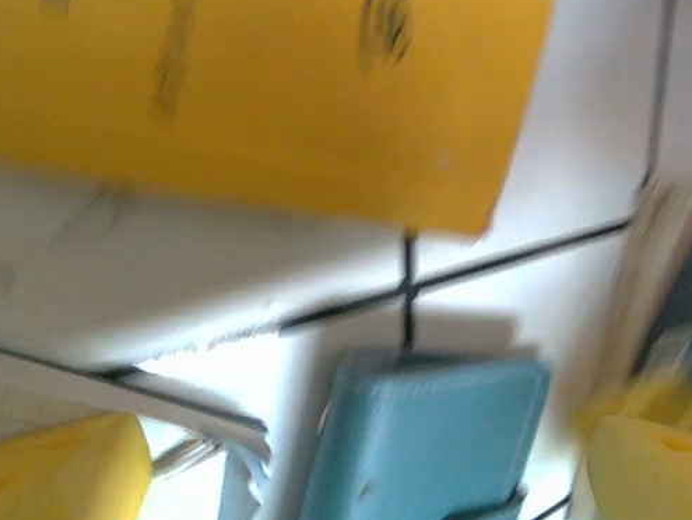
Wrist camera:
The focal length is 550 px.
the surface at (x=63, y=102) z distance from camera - 74 mm
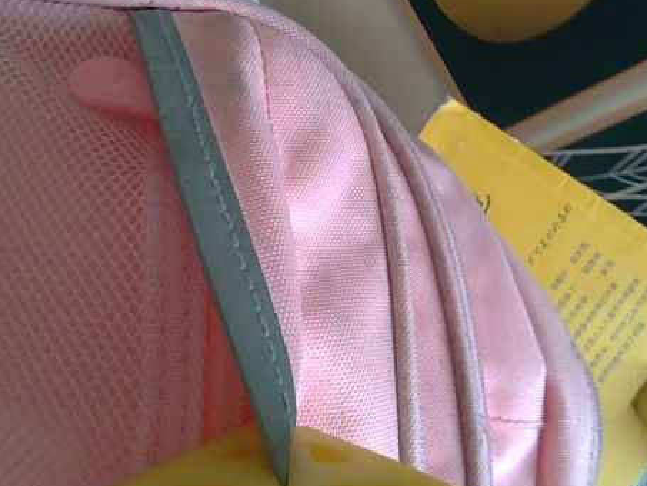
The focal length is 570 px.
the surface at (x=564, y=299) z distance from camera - 266 mm
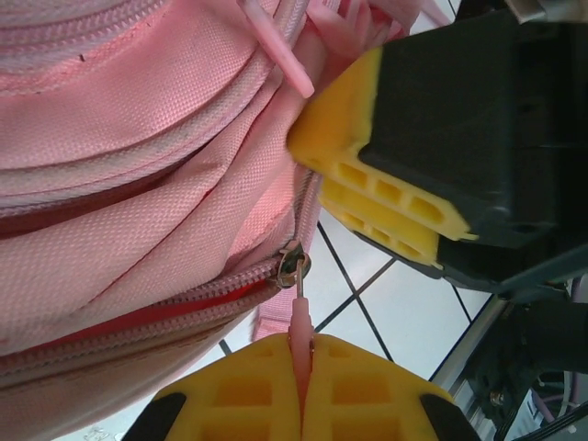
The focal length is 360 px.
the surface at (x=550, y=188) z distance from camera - 84 mm
